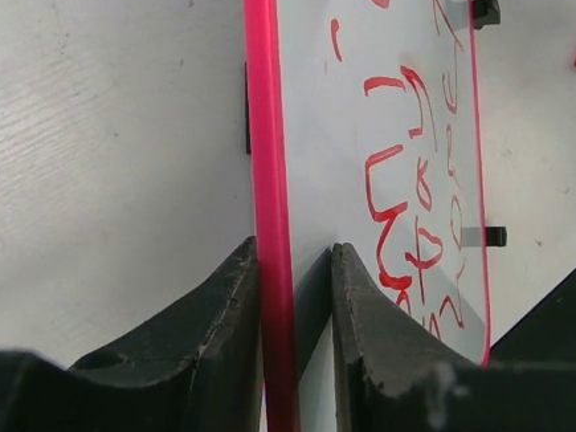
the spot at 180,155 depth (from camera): 30.8 centimetres.
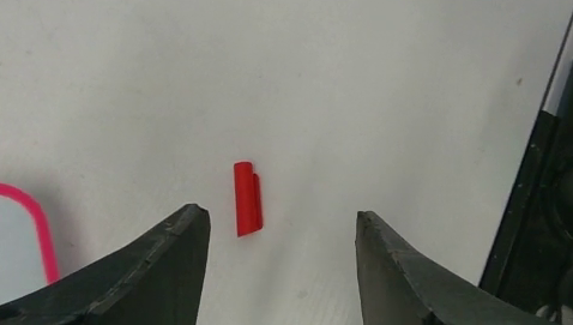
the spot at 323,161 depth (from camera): 30.9 centimetres.
